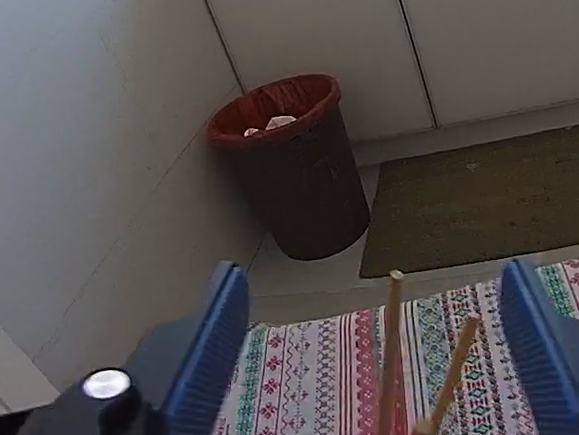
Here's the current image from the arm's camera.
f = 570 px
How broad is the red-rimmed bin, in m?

0.22 meters.

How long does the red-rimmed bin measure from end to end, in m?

0.37 meters.

